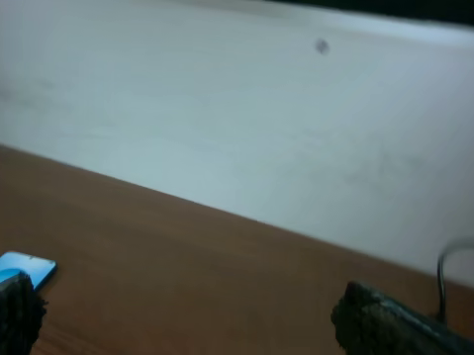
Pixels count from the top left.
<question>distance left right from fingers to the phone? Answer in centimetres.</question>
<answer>22.5 left</answer>
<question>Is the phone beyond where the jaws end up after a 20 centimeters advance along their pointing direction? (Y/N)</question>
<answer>Y</answer>
